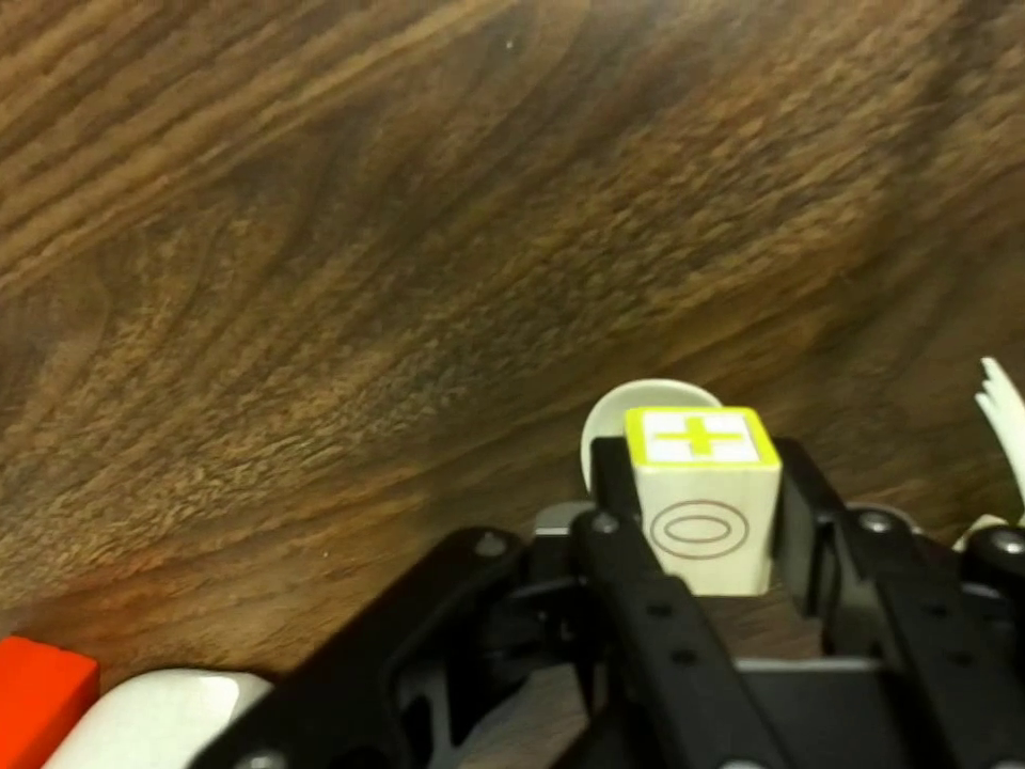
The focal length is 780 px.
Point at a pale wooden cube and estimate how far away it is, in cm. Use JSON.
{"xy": [703, 452], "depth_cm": 15.8}
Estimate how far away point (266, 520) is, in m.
0.219
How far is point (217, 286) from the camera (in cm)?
19.1
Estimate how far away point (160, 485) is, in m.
0.217
